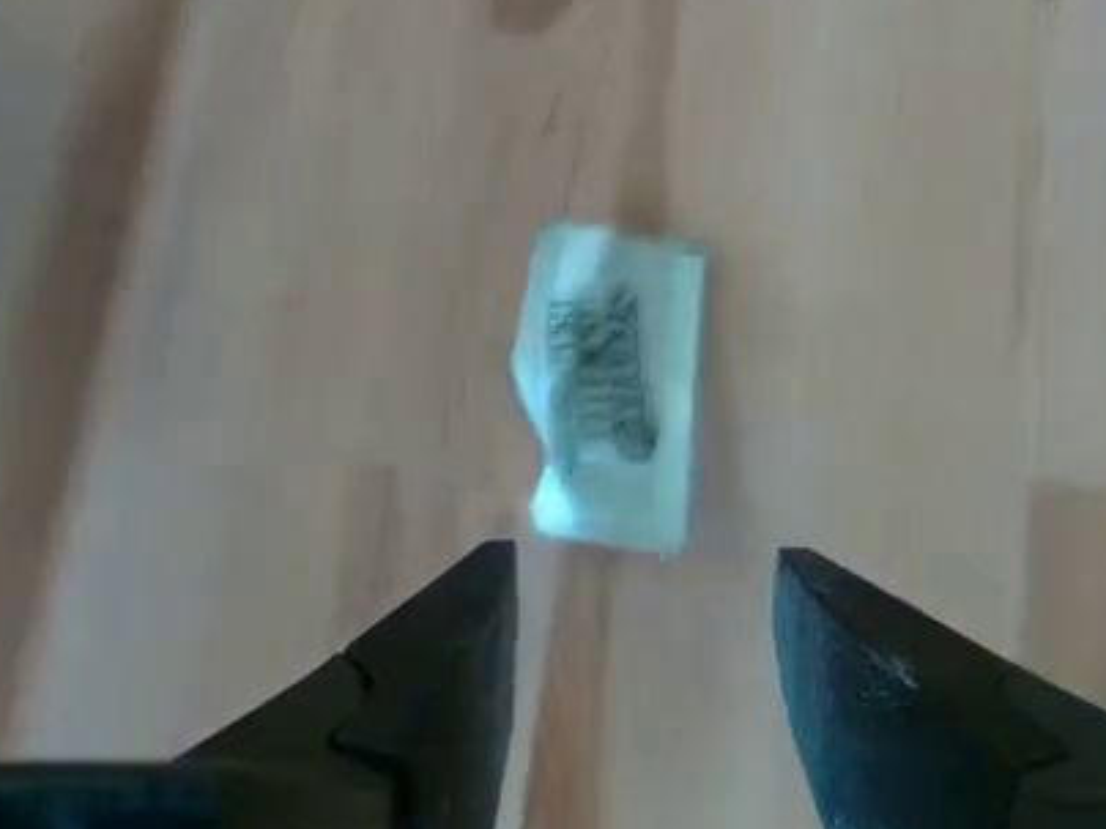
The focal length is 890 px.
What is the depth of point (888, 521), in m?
0.184
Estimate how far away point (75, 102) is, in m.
0.180
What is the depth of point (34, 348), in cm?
17.1
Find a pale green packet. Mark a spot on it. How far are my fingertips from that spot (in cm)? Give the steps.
Where the fingertips would meet: pixel (661, 595), depth: about 11.0 cm
Pale green packet: pixel (606, 354), depth: about 17.4 cm
Ahead = object depth - fingertip depth = 17.4 - 11.0 = 6.4 cm
Right of the fingertips: about -0.5 cm
Down from the fingertips: about -3.6 cm
Distance = sqrt(ahead^2 + right^2 + down^2) = sqrt(6.4^2 + (-0.5)^2 + (-3.6)^2) = 7.4 cm
